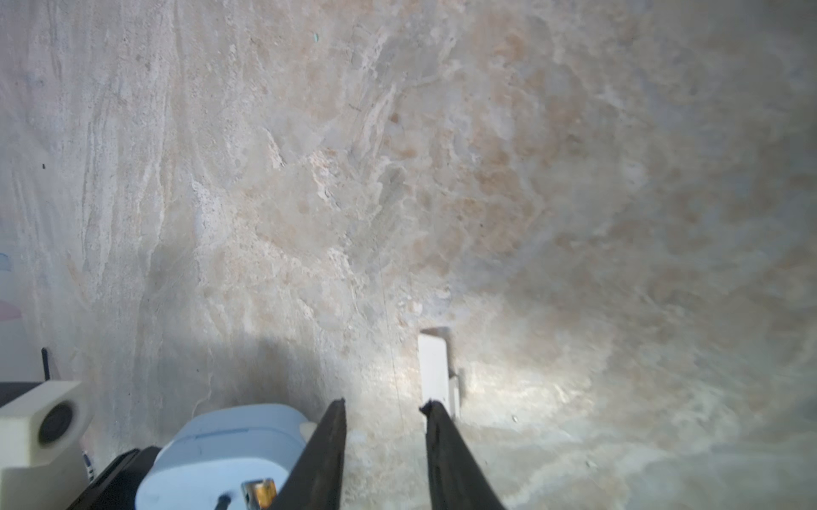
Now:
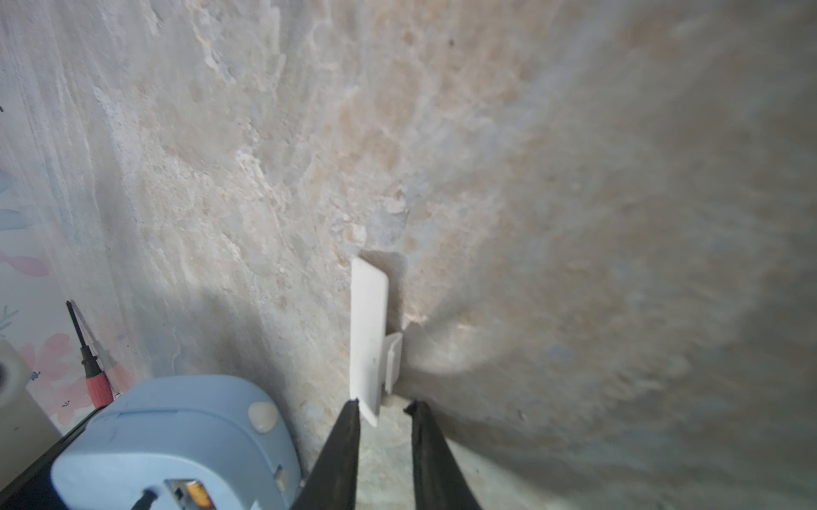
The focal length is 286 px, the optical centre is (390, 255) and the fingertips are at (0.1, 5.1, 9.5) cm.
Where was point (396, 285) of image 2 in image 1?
[449, 345]
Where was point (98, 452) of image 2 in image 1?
[188, 463]
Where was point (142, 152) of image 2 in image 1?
[231, 233]
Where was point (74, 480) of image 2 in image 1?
[158, 493]
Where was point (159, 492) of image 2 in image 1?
[233, 496]
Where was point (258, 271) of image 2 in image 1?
[327, 327]
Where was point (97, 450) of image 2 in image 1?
[187, 462]
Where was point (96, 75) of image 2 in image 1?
[201, 175]
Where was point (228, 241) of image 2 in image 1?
[303, 304]
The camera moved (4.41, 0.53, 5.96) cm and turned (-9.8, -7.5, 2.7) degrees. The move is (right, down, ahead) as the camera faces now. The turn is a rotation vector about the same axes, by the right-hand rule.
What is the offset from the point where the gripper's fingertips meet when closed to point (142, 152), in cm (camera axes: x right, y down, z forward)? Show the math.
Match in image 1: (231, 233)
Lens distortion: small
Corrected for the turn = (231, 233) rotated by (9.8, 7.5, -2.7) degrees = (272, 192)
Disparity in x = 272 − 142 = 130 px
Pixels from centre = 272 − 390 = -118 px
Depth = (focal length × move right − pixels from centre × move ahead) / disparity = (286 × 4.41 − (-118) × 5.96) / 130 = (1261.26 − (-703.28)) / 130 = 1964.54 / 130 = 15.1 cm
Right of the camera ≈ -13.1 cm
Down from the camera ≈ -5.1 cm
From the fingertips = (right, down, depth) − fingertips = (-13.1, -5.1, 15.1) − (0.1, 5.1, 9.5) = (-13.2, -10.2, 5.6) cm
Is that point where the fingertips would close? no
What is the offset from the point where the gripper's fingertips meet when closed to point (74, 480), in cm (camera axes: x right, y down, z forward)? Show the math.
Match in image 1: (158, 493)
Lens distortion: small
Corrected for the turn = (158, 493) rotated by (9.8, 7.5, -2.7) degrees = (243, 413)
Disparity in x = 243 − 74 = 169 px
Pixels from centre = 243 − 390 = -147 px
Depth = (focal length × move right − pixels from centre × move ahead) / disparity = (286 × 4.41 − (-147) × 5.96) / 169 = (1261.26 − (-876.12)) / 169 = 2137.38 / 169 = 12.6 cm
Right of the camera ≈ -14.0 cm
Down from the camera ≈ 9.3 cm
From the fingertips = (right, down, depth) − fingertips = (-14.0, 9.3, 12.6) − (0.1, 5.1, 9.5) = (-14.1, 4.2, 3.1) cm
Is that point where the fingertips would close? no
